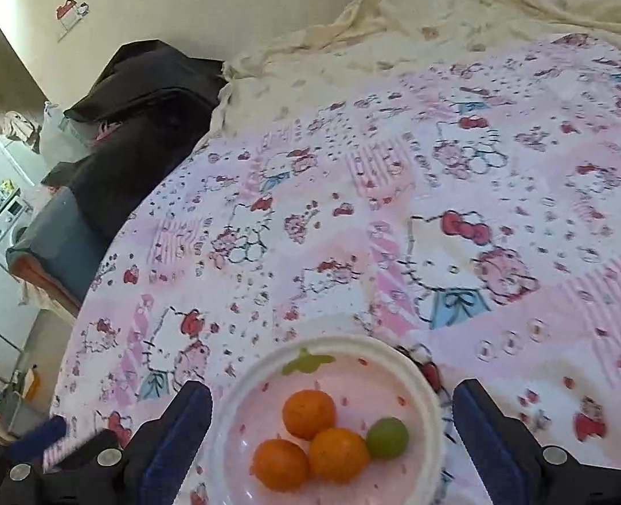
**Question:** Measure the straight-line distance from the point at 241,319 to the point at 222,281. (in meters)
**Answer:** Close to 0.079 m.

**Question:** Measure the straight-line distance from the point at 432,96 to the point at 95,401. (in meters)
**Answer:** Close to 0.681 m.

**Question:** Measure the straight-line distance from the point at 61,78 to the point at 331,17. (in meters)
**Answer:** Close to 1.231 m.

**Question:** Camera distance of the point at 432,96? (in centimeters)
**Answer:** 54.7 cm, roughly.

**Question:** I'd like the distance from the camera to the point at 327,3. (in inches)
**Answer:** I'd say 46.1 in.

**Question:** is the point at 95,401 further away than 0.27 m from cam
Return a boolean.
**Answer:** true

